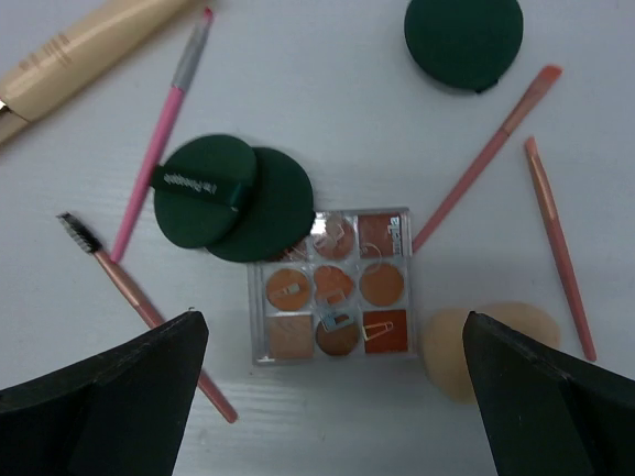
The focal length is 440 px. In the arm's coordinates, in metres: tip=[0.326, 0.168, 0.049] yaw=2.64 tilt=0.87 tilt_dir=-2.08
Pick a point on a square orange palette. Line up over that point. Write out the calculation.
Square orange palette: pixel (331, 302)
Spot straight below the gripper: (332, 311)
Error right in the image ≈ 0.000 m
Error up in the image ≈ 0.004 m
Image right, in the arm's axes = (cos(yaw), sin(yaw)) = (cos(2.64), sin(2.64)) = (-0.877, 0.481)
Image up, in the arm's axes = (-sin(yaw), cos(yaw)) = (-0.481, -0.877)
Move = error right * image right + error up * image up = 0.000 * (-0.877, 0.481) + 0.004 * (-0.481, -0.877) = (-0.002, -0.004) m
Goal = tip + move = (0.326, 0.168) + (-0.002, -0.004) = (0.324, 0.164) m
Distance to move = sqrt((-0.002)^2 + (-0.004)^2) = 0.004 m
Lined up before the move (within 0.02 m)? 0.004 < 0.02, so yes
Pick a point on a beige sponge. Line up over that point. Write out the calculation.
Beige sponge: pixel (448, 352)
Spot straight below the gripper: (332, 311)
Error right in the image ≈ 0.051 m
Error up in the image ≈ -0.018 m
Image right, in the arm's axes = (cos(yaw), sin(yaw)) = (cos(2.64), sin(2.64)) = (-0.877, 0.481)
Image up, in the arm's axes = (-sin(yaw), cos(yaw)) = (-0.481, -0.877)
Move = error right * image right + error up * image up = 0.051 * (-0.877, 0.481) + (-0.018) * (-0.481, -0.877) = (-0.036, 0.040) m
Goal = tip + move = (0.326, 0.168) + (-0.036, 0.040) = (0.290, 0.208) m
Distance to move = sqrt((-0.036)^2 + 0.040^2) = 0.054 m
Lined up before the move (within 0.02 m)? 0.054 >= 0.02, so no
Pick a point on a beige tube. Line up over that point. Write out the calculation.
Beige tube: pixel (72, 55)
Spot straight below the gripper: (332, 311)
Error right in the image ≈ -0.105 m
Error up in the image ≈ 0.107 m
Image right, in the arm's axes = (cos(yaw), sin(yaw)) = (cos(2.64), sin(2.64)) = (-0.877, 0.481)
Image up, in the arm's axes = (-sin(yaw), cos(yaw)) = (-0.481, -0.877)
Move = error right * image right + error up * image up = -0.105 * (-0.877, 0.481) + 0.107 * (-0.481, -0.877) = (0.041, -0.144) m
Goal = tip + move = (0.326, 0.168) + (0.041, -0.144) = (0.367, 0.024) m
Distance to move = sqrt(0.041^2 + (-0.144)^2) = 0.150 m
Lined up before the move (within 0.02 m)? 0.150 >= 0.02, so no
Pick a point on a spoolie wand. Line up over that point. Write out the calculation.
Spoolie wand: pixel (138, 308)
Spot straight below the gripper: (332, 311)
Error right in the image ≈ -0.085 m
Error up in the image ≈ 0.001 m
Image right, in the arm's axes = (cos(yaw), sin(yaw)) = (cos(2.64), sin(2.64)) = (-0.877, 0.481)
Image up, in the arm's axes = (-sin(yaw), cos(yaw)) = (-0.481, -0.877)
Move = error right * image right + error up * image up = -0.085 * (-0.877, 0.481) + 0.001 * (-0.481, -0.877) = (0.074, -0.042) m
Goal = tip + move = (0.326, 0.168) + (0.074, -0.042) = (0.400, 0.126) m
Distance to move = sqrt(0.074^2 + (-0.042)^2) = 0.085 m
Lined up before the move (within 0.02 m)? 0.085 >= 0.02, so no
